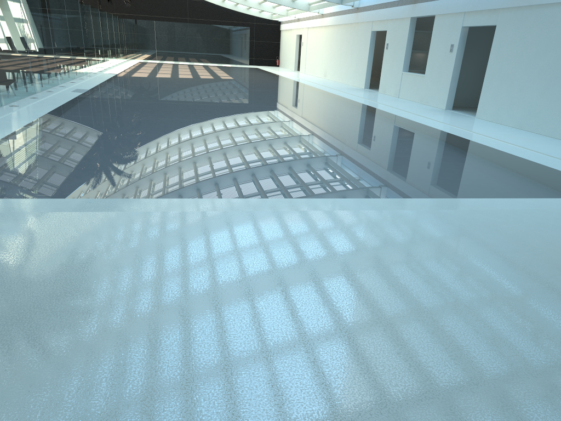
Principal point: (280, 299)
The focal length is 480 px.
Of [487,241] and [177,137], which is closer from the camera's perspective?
[487,241]

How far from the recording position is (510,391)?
239 cm

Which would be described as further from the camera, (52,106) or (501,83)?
(501,83)

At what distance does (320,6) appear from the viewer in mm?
24486

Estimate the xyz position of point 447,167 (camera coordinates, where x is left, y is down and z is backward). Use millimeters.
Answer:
(-2580, -2033, -7363)

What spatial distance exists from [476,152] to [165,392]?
828cm

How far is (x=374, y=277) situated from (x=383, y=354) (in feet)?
3.35

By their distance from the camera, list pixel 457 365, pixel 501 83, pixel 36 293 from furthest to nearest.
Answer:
pixel 501 83 → pixel 36 293 → pixel 457 365

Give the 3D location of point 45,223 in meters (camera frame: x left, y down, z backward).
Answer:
(2.03, -0.65, -4.12)

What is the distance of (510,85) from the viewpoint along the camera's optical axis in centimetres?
1191

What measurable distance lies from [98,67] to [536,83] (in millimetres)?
19933

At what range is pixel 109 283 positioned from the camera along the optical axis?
320 centimetres

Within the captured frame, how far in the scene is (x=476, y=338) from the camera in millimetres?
2822

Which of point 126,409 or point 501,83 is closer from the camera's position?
point 126,409

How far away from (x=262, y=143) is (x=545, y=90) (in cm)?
703

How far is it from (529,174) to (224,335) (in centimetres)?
644

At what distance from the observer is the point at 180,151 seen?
7379 millimetres

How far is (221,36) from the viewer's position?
36284mm

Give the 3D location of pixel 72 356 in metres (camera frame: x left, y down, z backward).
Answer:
(1.07, 0.29, -2.45)

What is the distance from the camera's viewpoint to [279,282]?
11.0 ft

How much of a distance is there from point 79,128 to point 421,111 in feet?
32.1

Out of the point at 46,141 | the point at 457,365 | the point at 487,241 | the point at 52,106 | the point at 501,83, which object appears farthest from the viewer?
the point at 501,83

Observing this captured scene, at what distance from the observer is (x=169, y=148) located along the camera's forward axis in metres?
7.48
